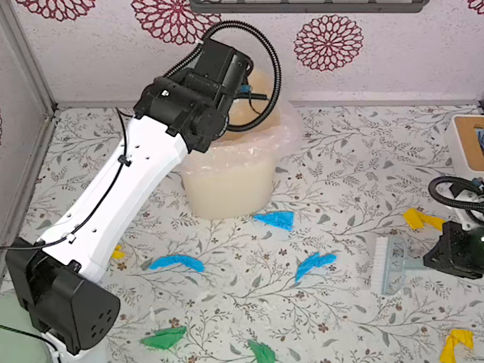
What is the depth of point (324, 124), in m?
1.205
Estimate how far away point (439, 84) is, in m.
1.254
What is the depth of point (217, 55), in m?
0.587
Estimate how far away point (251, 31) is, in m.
0.603
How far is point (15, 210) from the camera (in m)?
1.083
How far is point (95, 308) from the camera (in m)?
0.482
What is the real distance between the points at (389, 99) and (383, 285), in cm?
61.0
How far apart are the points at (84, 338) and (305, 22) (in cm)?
84.8
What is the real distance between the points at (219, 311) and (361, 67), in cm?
70.0
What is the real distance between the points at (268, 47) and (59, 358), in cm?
45.7
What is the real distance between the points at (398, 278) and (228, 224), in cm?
36.5
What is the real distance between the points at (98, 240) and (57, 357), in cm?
19.2
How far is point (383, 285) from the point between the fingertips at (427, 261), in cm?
11.0
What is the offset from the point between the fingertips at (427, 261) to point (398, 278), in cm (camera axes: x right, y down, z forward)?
0.9, 7.7, 17.8
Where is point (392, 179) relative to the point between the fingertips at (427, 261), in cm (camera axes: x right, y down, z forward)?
4.5, -11.1, 33.2
